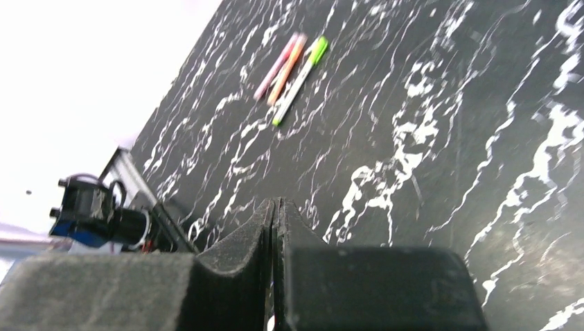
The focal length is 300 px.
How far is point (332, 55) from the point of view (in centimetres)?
41.9

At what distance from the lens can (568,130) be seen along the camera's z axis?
0.753ft

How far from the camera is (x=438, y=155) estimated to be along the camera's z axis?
0.920ft

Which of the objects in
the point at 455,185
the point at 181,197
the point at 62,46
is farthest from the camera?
the point at 62,46

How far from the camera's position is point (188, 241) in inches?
17.82

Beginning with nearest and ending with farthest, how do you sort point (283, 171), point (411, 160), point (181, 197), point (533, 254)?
point (533, 254) → point (411, 160) → point (283, 171) → point (181, 197)

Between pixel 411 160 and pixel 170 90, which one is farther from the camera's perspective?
pixel 170 90

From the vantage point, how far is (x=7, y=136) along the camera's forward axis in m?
0.59

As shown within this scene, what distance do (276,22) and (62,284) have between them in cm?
57.2

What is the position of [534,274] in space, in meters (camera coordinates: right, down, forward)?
(0.172, 0.077, 0.210)

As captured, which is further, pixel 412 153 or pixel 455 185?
pixel 412 153

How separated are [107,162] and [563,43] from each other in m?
0.84

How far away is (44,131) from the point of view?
627mm

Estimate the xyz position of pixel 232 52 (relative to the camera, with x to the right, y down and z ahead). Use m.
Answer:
(-0.117, -0.221, 0.590)

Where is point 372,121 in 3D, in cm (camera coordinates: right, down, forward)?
(9.1, -5.0, 33.9)

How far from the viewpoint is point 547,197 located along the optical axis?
0.727ft

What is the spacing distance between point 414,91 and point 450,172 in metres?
0.10

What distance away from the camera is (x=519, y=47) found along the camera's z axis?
0.901 ft

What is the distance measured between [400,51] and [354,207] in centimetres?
19.1

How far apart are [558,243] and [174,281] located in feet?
0.88

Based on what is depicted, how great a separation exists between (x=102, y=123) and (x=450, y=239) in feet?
2.42

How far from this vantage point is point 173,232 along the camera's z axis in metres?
0.47

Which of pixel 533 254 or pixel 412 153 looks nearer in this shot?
pixel 533 254
